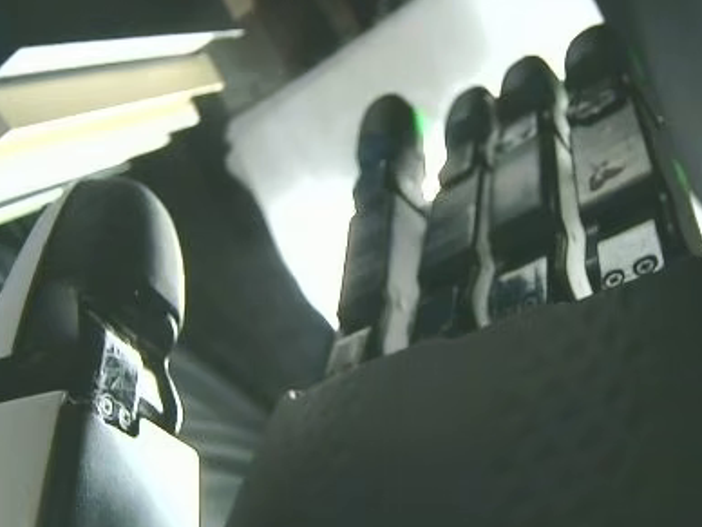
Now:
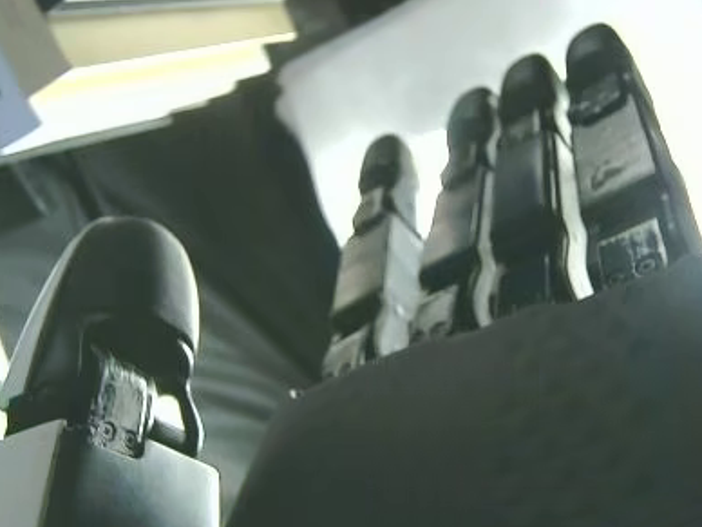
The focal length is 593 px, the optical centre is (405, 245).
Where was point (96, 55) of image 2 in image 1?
[33, 116]
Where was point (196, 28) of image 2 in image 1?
[121, 89]
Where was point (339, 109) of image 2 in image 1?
[286, 159]
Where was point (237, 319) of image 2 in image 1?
[210, 377]
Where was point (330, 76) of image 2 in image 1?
[274, 129]
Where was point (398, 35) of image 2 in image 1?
[334, 84]
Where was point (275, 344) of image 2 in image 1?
[248, 397]
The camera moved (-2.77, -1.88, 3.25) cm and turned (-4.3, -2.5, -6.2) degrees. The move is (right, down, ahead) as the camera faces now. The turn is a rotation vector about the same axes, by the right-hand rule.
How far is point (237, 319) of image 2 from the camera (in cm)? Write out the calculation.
Same point in image 1: (210, 377)
Lens distortion: small
Without the rotation = (210, 377) rotated by (4.3, 2.5, 6.2) degrees = (230, 310)
Shift in y = 310 - 319 = -9 px, too small to triangulate
Depth ≈ 112.2 cm
